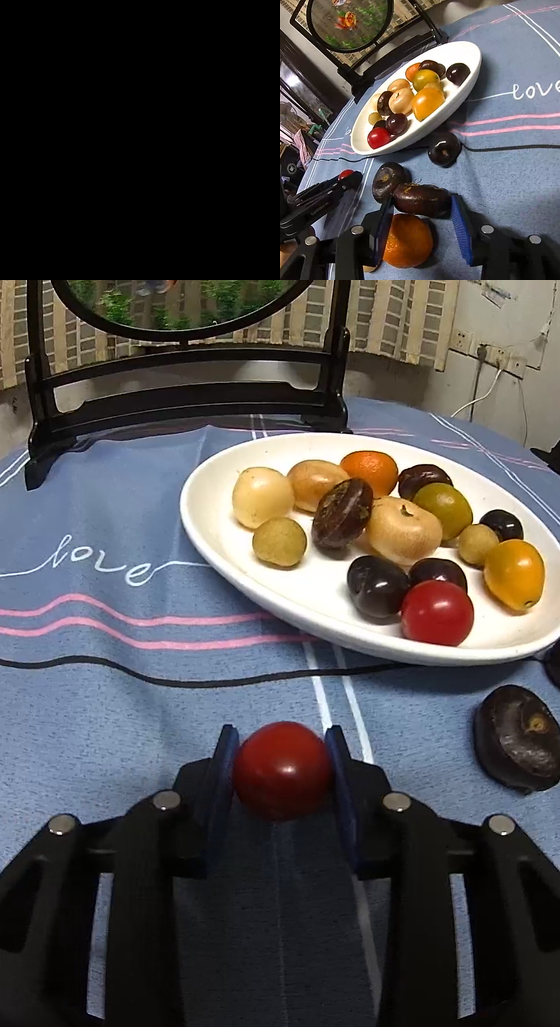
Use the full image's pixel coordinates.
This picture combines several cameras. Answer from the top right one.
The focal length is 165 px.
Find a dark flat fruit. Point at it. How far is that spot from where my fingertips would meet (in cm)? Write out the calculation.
Where the fingertips would meet: pixel (424, 202), depth ≈ 12.9 cm
Dark flat fruit: pixel (423, 200), depth ≈ 11.8 cm
Forward = object depth − fingertip depth = 11.8 − 12.9 = -1.1 cm
Right of the fingertips ≈ -0.1 cm
Down from the fingertips ≈ -0.4 cm
Total distance = √(forward² + right² + down²) = √((-1.1)² + (-0.1)² + (-0.4)²) = 1.2 cm
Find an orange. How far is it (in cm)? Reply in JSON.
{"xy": [408, 240], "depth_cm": 10.6}
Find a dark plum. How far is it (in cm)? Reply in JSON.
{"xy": [443, 149], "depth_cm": 14.8}
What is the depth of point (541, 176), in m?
0.095
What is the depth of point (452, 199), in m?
0.117
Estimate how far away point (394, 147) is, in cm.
17.4
